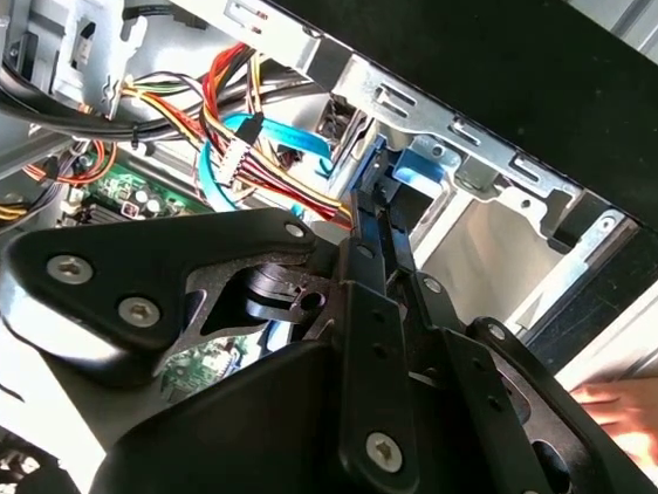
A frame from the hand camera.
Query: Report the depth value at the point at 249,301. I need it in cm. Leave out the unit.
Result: 11.4
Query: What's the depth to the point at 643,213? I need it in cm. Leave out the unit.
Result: 13.7
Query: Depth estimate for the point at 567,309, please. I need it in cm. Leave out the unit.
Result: 15.5
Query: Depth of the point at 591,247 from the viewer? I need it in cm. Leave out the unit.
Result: 15.1
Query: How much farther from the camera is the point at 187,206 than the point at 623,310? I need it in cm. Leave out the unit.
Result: 17.3
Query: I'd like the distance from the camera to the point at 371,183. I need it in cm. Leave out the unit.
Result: 16.5
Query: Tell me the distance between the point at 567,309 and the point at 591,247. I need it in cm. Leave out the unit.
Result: 2.2
